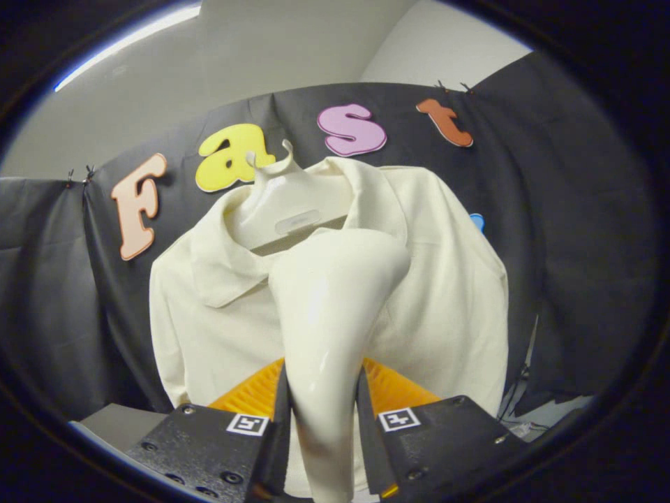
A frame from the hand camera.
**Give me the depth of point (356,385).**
Estimated at 0.098 meters.

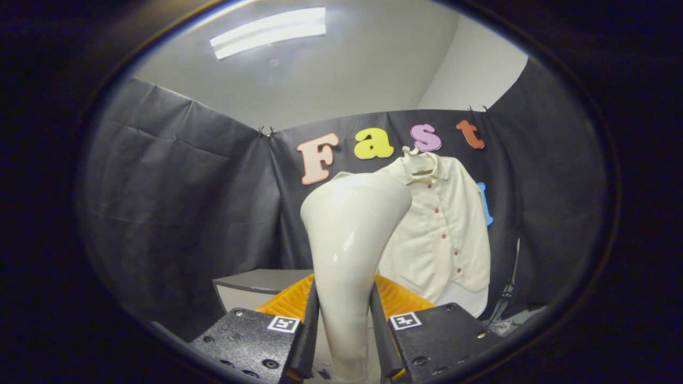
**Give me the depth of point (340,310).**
Estimated at 0.095 meters.

